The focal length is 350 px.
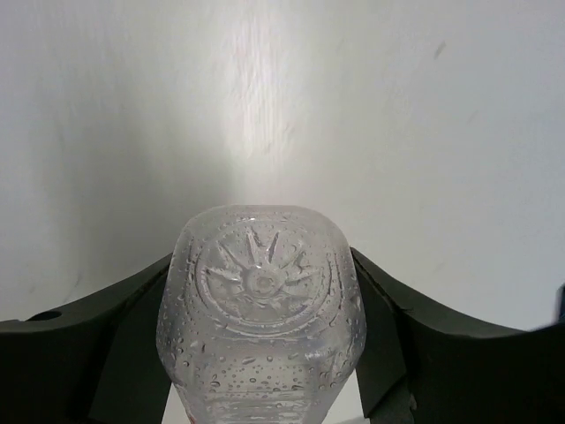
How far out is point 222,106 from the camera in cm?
28.2

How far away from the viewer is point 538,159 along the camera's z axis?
369 mm

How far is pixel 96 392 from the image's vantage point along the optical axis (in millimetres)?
71

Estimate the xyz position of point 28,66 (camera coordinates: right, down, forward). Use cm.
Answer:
(-18.2, -10.8, 24.5)

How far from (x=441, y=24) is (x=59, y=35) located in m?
0.313

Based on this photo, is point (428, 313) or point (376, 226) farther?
point (376, 226)

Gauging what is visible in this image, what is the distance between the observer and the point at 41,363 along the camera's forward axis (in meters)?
0.055

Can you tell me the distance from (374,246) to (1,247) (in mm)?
324

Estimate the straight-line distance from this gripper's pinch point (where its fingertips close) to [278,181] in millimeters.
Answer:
166

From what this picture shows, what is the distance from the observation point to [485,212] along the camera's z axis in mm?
370

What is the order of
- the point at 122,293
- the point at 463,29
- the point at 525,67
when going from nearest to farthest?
the point at 122,293
the point at 463,29
the point at 525,67

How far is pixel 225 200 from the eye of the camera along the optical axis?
0.300 metres

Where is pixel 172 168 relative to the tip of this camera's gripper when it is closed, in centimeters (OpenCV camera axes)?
(-8.4, -5.7, 13.5)

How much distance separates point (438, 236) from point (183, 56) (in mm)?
297

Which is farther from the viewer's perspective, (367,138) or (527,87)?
(527,87)

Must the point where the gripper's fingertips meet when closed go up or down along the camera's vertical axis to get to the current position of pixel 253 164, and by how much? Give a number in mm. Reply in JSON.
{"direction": "up", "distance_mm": 62}

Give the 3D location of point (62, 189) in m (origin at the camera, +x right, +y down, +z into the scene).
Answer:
(-0.173, -0.022, 0.269)

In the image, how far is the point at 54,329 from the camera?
0.061m

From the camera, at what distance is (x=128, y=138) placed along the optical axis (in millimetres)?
271

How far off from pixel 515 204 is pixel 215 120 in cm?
33.1

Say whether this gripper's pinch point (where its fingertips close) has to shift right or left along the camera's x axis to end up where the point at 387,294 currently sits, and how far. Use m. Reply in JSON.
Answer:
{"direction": "right", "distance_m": 0.035}

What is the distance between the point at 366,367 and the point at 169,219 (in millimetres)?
226

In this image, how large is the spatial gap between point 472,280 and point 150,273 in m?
0.383

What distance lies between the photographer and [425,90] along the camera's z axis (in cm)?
31.9

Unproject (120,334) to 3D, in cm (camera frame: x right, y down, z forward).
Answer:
(-3.8, 2.8, 8.1)

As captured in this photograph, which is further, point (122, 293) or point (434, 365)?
point (122, 293)

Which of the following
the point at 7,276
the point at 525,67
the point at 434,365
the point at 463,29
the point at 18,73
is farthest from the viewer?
the point at 525,67
